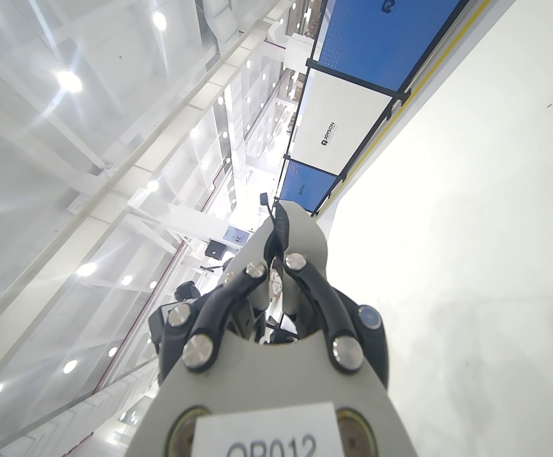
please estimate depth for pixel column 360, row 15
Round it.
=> 166 cm
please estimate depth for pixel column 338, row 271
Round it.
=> 50 cm
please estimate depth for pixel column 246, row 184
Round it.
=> 760 cm
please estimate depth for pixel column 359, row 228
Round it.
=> 47 cm
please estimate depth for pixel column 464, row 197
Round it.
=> 22 cm
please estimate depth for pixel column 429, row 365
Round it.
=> 19 cm
